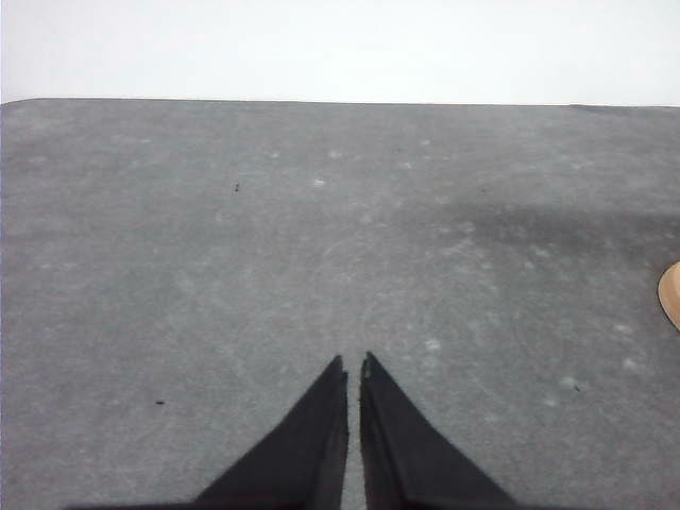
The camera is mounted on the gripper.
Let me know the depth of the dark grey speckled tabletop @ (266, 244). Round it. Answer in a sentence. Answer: The camera is 0.38 m from the dark grey speckled tabletop @ (266, 244).
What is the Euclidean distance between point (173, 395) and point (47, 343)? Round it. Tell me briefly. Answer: About 0.09 m apart.
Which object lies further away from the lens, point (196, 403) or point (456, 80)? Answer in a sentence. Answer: Point (456, 80) is the farther one.
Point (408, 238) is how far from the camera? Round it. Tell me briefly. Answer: Looks like 0.39 m.
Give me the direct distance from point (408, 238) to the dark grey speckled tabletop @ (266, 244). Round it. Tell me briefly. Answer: Looks like 0.11 m.
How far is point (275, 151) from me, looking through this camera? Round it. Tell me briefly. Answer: 0.54 m from the camera.
